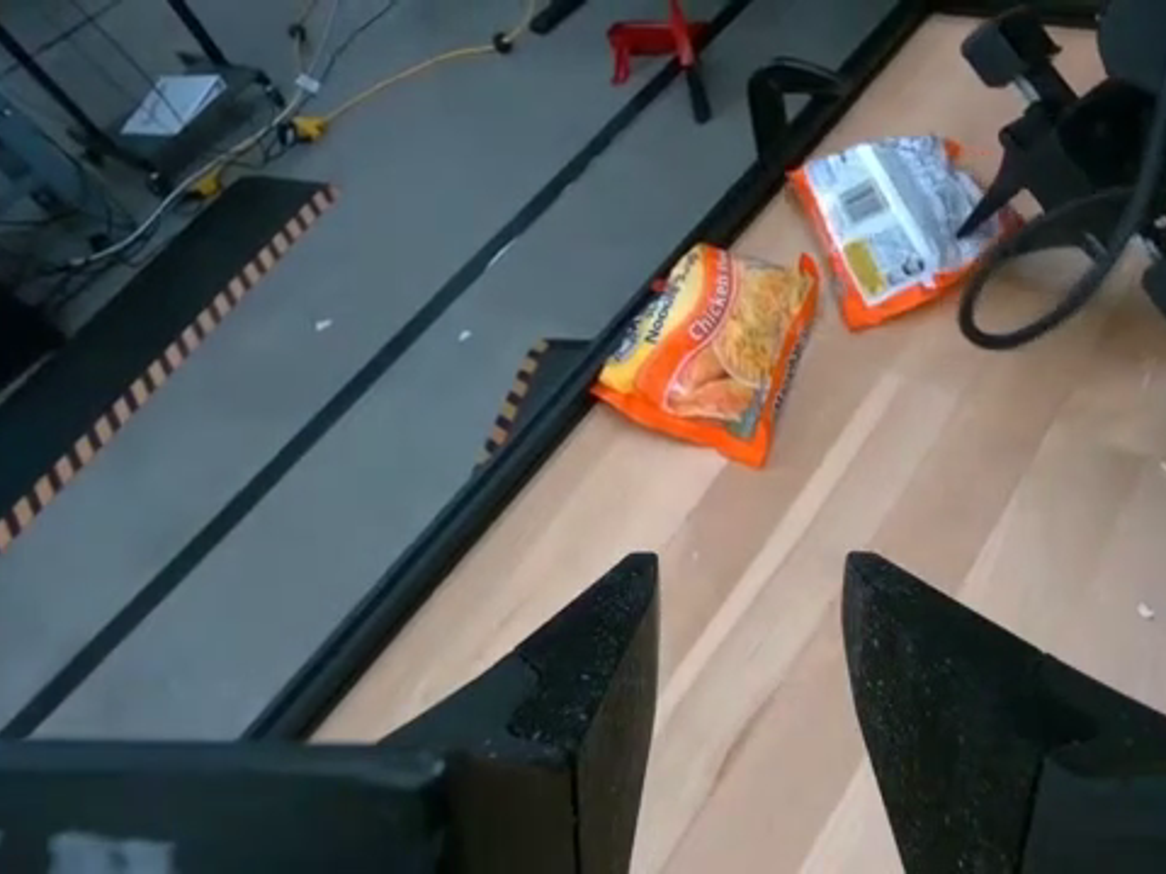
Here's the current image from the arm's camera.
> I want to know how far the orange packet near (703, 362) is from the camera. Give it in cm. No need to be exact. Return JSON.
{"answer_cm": 45}
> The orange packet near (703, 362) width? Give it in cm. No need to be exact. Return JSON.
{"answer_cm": 10}
